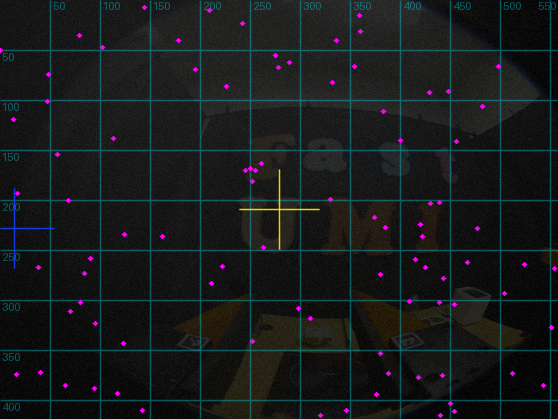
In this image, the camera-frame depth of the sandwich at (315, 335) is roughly 52.6 centimetres.
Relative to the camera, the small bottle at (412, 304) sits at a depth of 46.6 centimetres.
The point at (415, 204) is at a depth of 80.9 centimetres.
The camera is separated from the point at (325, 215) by 89.4 centimetres.
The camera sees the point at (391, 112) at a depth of 98.4 centimetres.
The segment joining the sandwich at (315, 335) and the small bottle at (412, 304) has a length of 38.2 centimetres.
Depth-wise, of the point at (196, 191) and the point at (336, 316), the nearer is the point at (336, 316).
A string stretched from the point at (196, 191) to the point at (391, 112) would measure 143.5 centimetres.
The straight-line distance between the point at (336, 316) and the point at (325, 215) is 61.8 centimetres.
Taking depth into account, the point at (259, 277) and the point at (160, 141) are 93.5 centimetres apart.
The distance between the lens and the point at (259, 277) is 91.4 centimetres.
